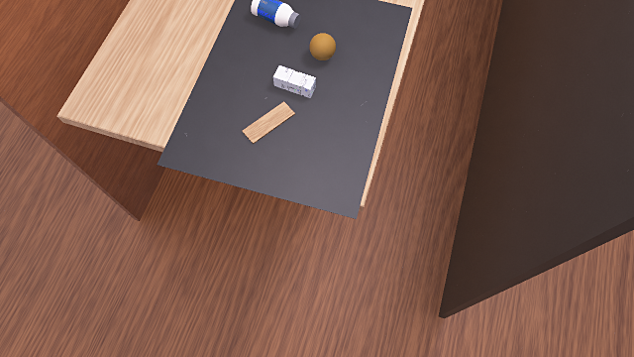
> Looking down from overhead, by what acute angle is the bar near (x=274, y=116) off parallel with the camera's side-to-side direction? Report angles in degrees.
40
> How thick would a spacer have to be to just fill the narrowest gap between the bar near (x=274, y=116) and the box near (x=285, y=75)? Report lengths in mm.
28
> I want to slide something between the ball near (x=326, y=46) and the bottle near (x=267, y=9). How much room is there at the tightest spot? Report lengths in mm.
55
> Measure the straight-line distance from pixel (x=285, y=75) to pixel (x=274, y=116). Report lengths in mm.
82
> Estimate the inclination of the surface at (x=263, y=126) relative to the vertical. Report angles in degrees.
90
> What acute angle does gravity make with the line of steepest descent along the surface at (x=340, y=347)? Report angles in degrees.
90
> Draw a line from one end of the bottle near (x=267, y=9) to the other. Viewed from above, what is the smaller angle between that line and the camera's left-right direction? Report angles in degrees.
29
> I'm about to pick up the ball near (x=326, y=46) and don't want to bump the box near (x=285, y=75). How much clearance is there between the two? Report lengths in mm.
50
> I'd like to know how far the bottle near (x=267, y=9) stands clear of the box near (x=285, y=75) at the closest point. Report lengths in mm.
107
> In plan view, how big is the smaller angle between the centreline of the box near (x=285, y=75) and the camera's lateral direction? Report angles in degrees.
22
